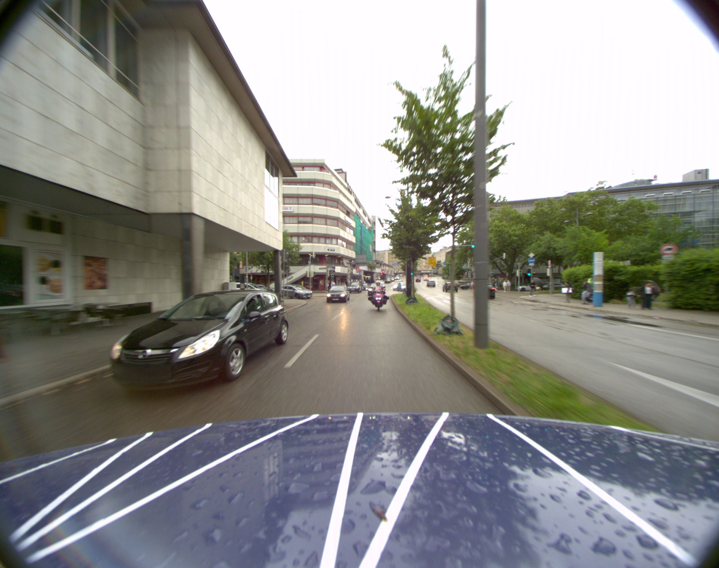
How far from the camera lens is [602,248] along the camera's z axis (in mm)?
28149

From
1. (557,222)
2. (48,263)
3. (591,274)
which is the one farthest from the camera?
(557,222)

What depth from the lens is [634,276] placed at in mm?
16076

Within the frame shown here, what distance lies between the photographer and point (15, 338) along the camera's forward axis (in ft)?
22.9

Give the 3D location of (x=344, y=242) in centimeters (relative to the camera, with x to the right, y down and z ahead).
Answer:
(-332, -915, 5192)

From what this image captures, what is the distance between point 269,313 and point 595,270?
19244 millimetres

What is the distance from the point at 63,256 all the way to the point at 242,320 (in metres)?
8.22

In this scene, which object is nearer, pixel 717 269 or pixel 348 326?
pixel 348 326

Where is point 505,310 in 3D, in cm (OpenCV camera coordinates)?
(852, 140, 1483)

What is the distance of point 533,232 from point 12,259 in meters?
53.3

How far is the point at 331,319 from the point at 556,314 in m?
11.8

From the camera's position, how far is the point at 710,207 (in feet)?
180

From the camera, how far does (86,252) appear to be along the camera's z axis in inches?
348

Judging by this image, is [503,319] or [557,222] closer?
[503,319]

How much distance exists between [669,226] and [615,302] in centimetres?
2149

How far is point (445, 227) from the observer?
7.31 meters

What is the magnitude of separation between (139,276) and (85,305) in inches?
97.4

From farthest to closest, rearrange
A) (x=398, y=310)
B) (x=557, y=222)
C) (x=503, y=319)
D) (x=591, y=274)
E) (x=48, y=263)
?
(x=557, y=222), (x=591, y=274), (x=398, y=310), (x=503, y=319), (x=48, y=263)

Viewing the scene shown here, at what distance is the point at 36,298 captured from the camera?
746 centimetres

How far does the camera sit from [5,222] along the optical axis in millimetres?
6810

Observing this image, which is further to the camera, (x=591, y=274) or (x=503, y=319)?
(x=591, y=274)

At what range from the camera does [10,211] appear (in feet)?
22.6

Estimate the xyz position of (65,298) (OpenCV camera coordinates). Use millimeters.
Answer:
(-9611, 378, 8210)
